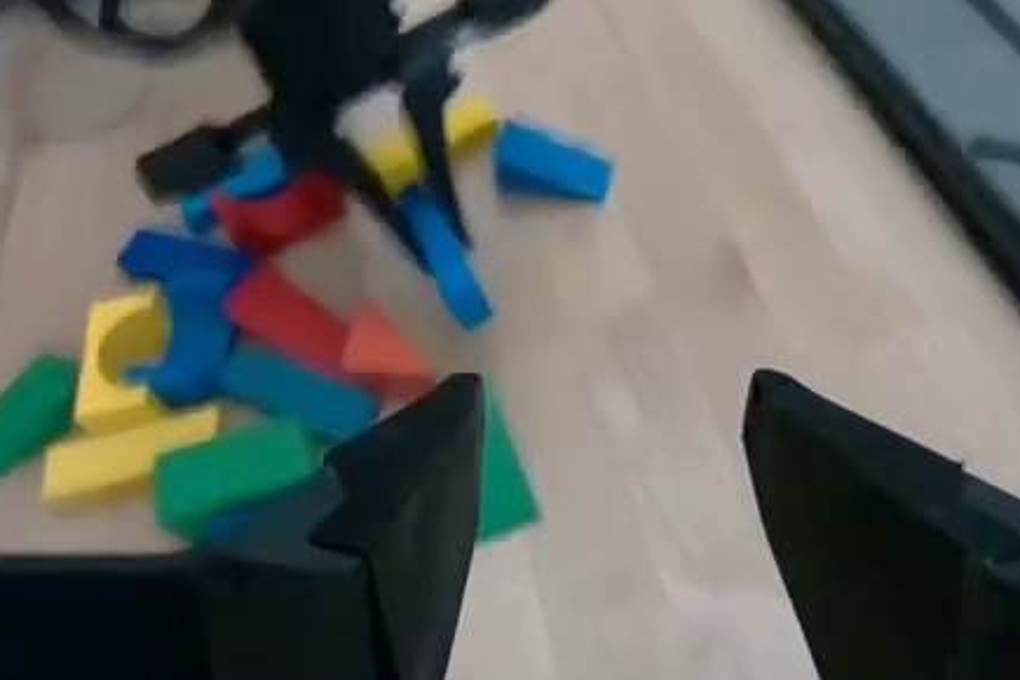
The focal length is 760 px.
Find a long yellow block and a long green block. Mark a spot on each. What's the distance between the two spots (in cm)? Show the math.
Long yellow block: pixel (97, 467), depth ~ 31.4 cm
Long green block: pixel (24, 420), depth ~ 32.8 cm
Gap across the image ~ 4.4 cm
Depth gap = 32.8 - 31.4 = 1.4 cm
Distance = sqrt(gap across the image**2 + depth gap**2) = sqrt(4.4**2 + 1.4**2) = 4.6 cm
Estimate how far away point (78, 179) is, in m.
0.44
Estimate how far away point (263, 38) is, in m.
0.29
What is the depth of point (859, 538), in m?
0.08
